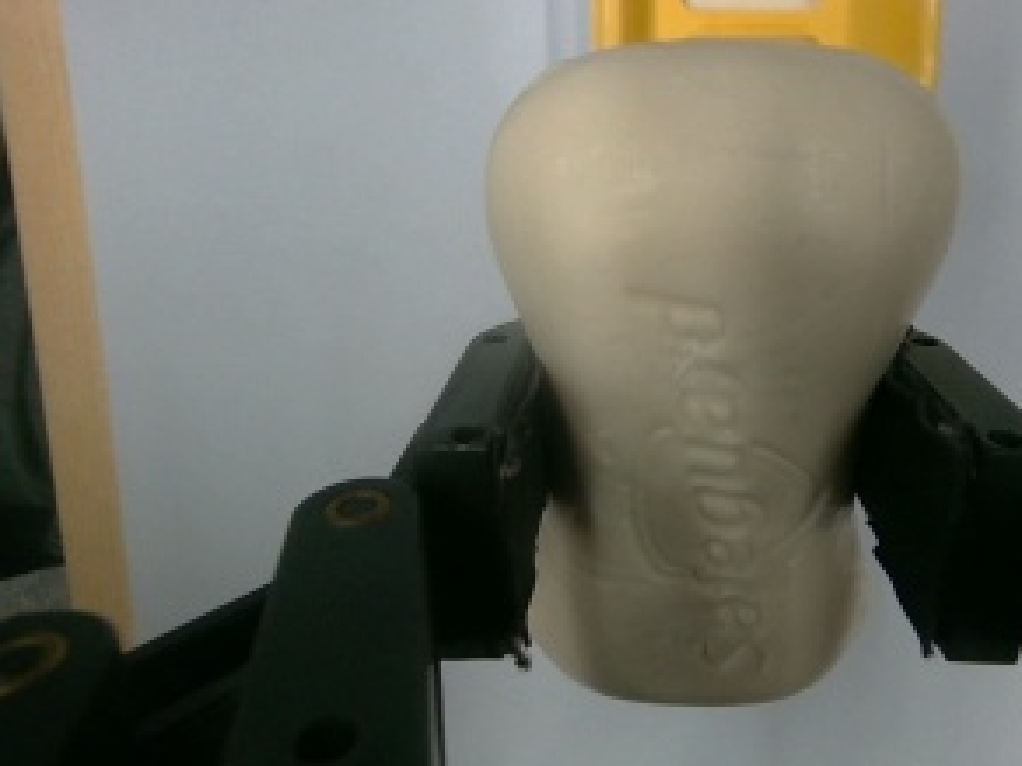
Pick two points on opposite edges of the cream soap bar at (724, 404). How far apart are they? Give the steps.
True span ≈ 7.4 cm
Endpoints: (724, 43), (724, 701)
Span in pixels = 701 - 43 = 658 px
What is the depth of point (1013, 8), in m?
0.238
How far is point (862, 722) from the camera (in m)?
0.280
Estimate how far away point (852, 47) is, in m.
0.226
